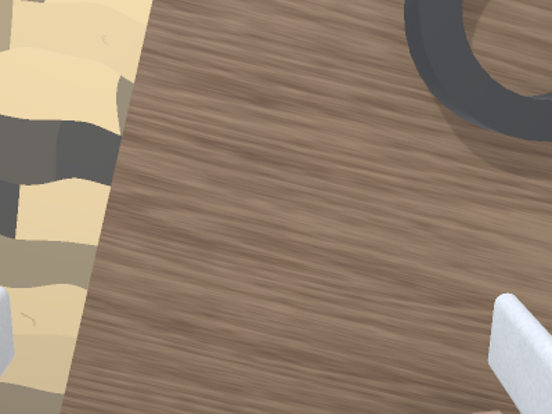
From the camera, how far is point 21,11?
About 0.259 metres.
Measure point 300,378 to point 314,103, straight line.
About 0.130 metres.
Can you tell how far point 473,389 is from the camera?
About 0.311 metres.
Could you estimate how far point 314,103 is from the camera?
About 0.275 metres.
